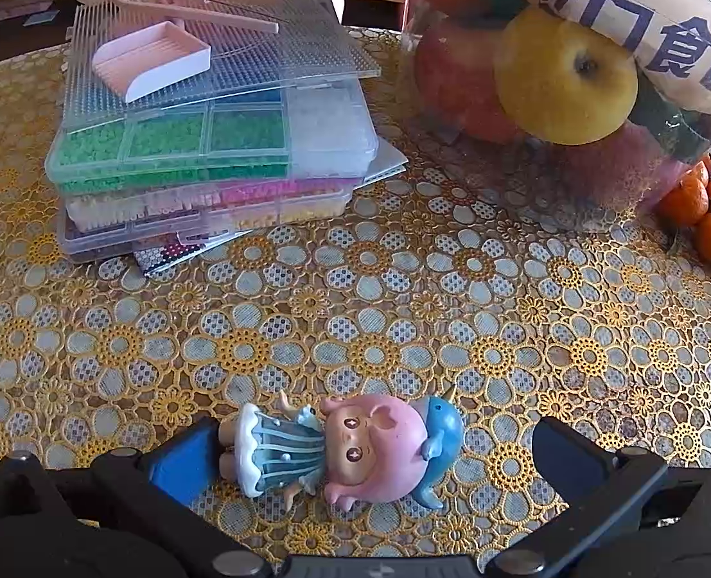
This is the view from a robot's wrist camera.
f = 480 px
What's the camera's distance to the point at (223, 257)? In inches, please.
It's 7.7 inches away.
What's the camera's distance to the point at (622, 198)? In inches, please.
It's 8.9 inches away.
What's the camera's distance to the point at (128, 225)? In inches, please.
It's 6.9 inches away.
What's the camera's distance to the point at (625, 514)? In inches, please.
It's 2.7 inches away.
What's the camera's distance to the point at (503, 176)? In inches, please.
It's 9.7 inches away.
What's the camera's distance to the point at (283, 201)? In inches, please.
It's 7.6 inches away.
